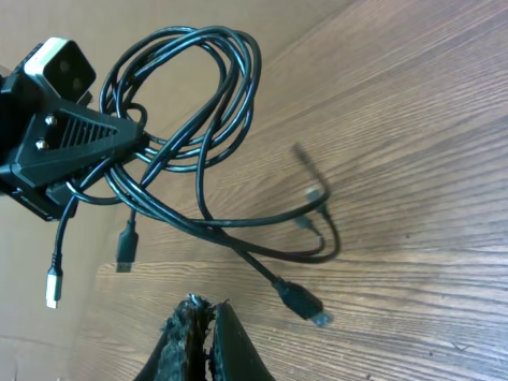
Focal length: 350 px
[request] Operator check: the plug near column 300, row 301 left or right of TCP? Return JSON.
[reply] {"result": "right"}
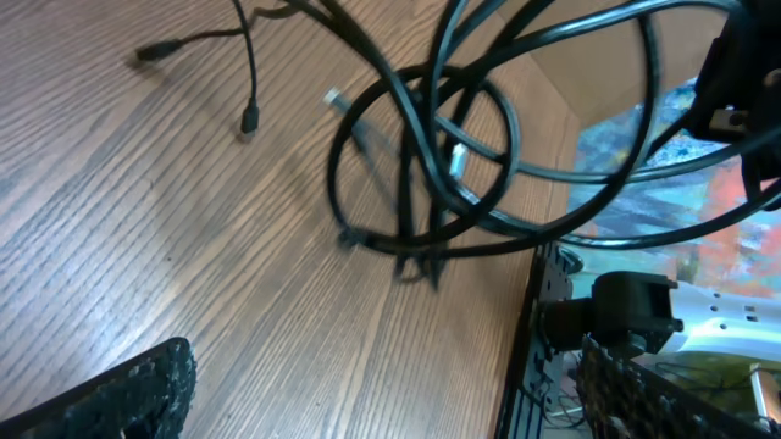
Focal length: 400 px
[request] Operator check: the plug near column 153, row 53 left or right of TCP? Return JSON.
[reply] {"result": "left"}
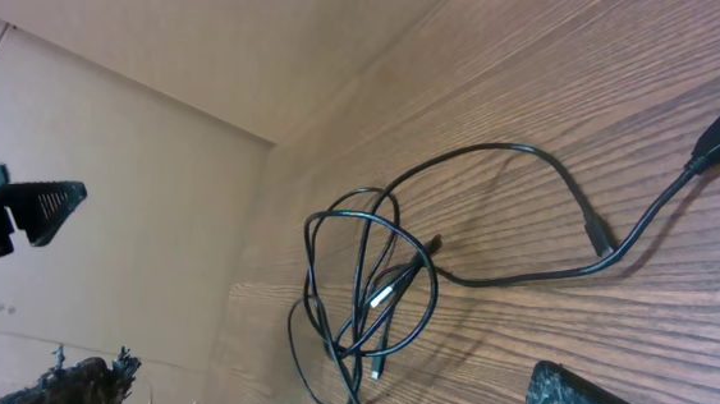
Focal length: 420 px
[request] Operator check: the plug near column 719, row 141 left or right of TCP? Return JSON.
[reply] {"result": "right"}
